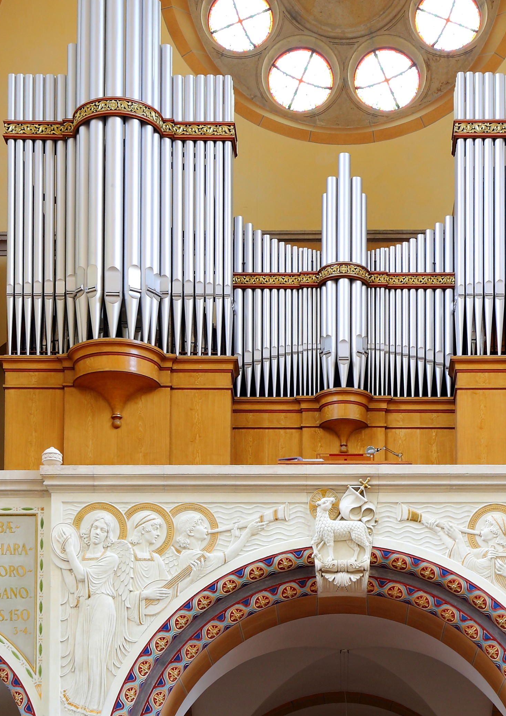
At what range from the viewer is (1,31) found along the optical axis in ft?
64.0

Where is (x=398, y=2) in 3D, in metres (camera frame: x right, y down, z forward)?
(1.46, -3.58, 19.72)

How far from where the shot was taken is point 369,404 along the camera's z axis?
16367 mm

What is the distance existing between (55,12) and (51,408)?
499cm

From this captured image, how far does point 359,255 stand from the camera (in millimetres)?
16578

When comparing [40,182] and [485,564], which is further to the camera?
[40,182]

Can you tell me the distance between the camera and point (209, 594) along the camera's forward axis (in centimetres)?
1367

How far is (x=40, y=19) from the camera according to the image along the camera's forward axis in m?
19.5

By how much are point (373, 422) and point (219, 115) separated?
2982 millimetres

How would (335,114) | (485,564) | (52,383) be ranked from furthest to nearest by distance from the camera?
1. (335,114)
2. (52,383)
3. (485,564)

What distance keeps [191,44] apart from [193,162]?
3044 millimetres

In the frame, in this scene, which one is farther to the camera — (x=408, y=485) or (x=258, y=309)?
(x=258, y=309)

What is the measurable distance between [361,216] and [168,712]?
16.0ft

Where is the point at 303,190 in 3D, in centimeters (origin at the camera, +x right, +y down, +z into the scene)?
(49, -162, 1908)

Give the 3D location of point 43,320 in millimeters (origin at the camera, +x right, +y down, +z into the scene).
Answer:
(-1747, -310, 16491)

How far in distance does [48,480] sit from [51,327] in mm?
2913

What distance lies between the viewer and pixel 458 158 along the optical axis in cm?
1678

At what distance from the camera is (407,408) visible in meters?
16.5

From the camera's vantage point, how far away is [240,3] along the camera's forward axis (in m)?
19.8

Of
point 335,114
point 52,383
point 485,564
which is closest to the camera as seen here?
point 485,564

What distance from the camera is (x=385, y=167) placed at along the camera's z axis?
62.7 feet

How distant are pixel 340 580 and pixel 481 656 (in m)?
1.18

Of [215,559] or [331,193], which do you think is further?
[331,193]
